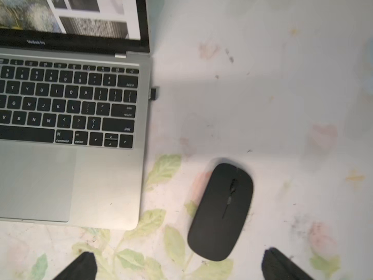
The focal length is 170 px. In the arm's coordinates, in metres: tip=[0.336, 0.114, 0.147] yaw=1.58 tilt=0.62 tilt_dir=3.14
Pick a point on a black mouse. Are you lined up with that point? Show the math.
Black mouse: at (220, 211)
Where the gripper would land if lowered straight down: (173, 215)
Error right in the image ≈ 0.057 m
Error up in the image ≈ 0.007 m
Image right, in the arm's axes = (cos(yaw), sin(yaw)) = (cos(1.58), sin(1.58)) = (-0.009, 1.000)
Image up, in the arm's axes = (-sin(yaw), cos(yaw)) = (-1.000, -0.009)
Move = error right × image right + error up × image up = 0.057 × (-0.009, 1.000) + 0.007 × (-1.000, -0.009) = (-0.008, 0.057) m
New position = tip + move = (0.336, 0.114) + (-0.008, 0.057) = (0.328, 0.171) m
Length of the move = √((-0.008)² + 0.057²) = 0.058 m
Lined up (within 0.02 m)? 0.058 ≥ 0.02, so no
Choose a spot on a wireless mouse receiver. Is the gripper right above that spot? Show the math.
Wireless mouse receiver: at (154, 93)
Where the gripper would land if lowered straight down: (173, 215)
Error right in the image ≈ -0.029 m
Error up in the image ≈ 0.150 m
Image right, in the arm's axes = (cos(yaw), sin(yaw)) = (cos(1.58), sin(1.58)) = (-0.009, 1.000)
Image up, in the arm's axes = (-sin(yaw), cos(yaw)) = (-1.000, -0.009)
Move = error right × image right + error up × image up = -0.029 × (-0.009, 1.000) + 0.150 × (-1.000, -0.009) = (-0.150, -0.030) m
New position = tip + move = (0.336, 0.114) + (-0.150, -0.030) = (0.186, 0.084) m
Length of the move = √((-0.150)² + (-0.030)²) = 0.153 m
Lined up (within 0.02 m)? 0.153 ≥ 0.02, so no
